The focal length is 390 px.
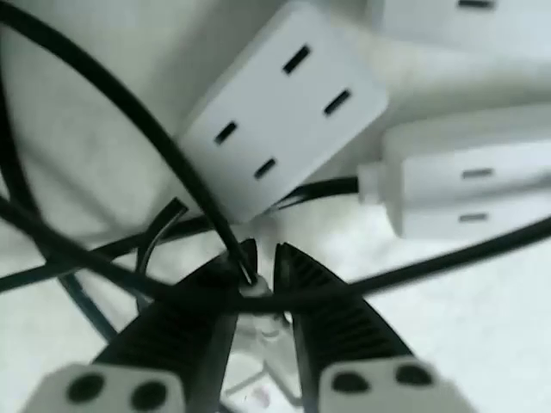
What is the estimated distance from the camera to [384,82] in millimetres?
109

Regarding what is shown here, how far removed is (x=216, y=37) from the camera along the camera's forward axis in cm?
10.5

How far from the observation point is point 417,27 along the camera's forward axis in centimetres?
8.7

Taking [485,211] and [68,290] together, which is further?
[68,290]

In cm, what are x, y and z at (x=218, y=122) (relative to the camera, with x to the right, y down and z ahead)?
(-1.2, -1.9, 9.3)

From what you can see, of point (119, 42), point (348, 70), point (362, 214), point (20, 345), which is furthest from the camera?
point (20, 345)

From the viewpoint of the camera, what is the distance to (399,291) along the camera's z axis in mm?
142

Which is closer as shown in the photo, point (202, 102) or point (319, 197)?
point (202, 102)

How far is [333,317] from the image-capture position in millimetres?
91

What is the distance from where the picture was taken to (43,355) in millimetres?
158

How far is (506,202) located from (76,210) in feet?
0.419

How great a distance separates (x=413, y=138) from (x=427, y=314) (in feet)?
0.250

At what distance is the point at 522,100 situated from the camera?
110 millimetres

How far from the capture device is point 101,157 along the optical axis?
0.121 meters

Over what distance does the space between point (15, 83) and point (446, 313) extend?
0.161m

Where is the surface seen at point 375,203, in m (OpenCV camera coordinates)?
(0.031, 0.001, 0.114)

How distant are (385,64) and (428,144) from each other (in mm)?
25

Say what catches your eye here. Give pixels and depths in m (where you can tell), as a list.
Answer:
- small white plug [256,323]
- two-outlet socket block [280,107]: 0.090 m
